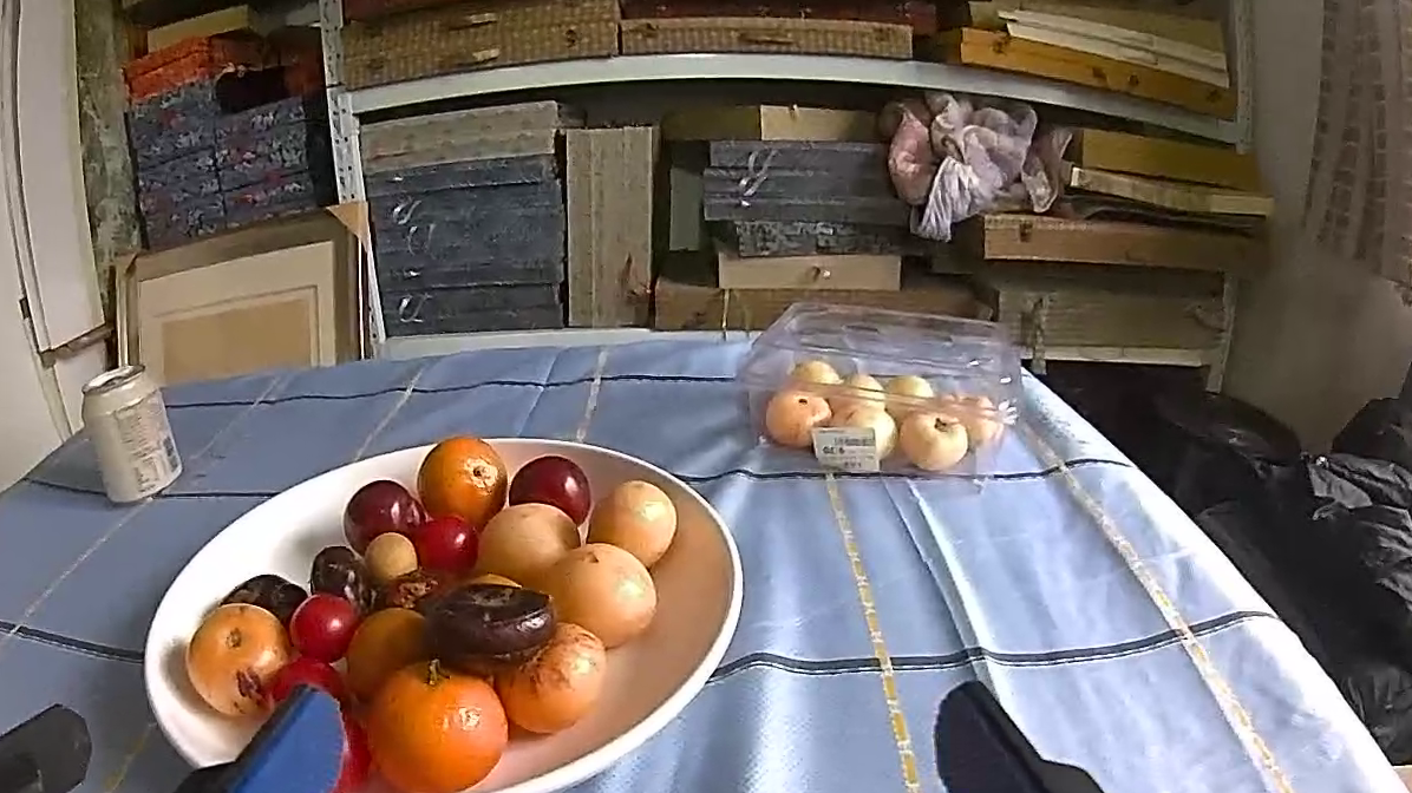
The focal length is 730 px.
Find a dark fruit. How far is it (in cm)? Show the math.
Position in the image: (481, 630)
Edge pixels: (427, 628), (554, 628)
Size in the image = 554 − 427 = 127 px
True size ≈ 4.2 cm
Distance from the camera = focal length × true size / size in the image = 730 × 4.2 / 127 = 24.1 cm
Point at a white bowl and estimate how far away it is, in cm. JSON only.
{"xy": [638, 679], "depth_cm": 26.2}
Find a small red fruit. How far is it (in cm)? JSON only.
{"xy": [324, 626], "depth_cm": 25.3}
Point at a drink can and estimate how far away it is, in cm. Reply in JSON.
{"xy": [126, 418], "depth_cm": 40.9}
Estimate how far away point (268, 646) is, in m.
0.246
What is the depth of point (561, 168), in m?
1.282
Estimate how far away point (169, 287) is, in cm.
125.9
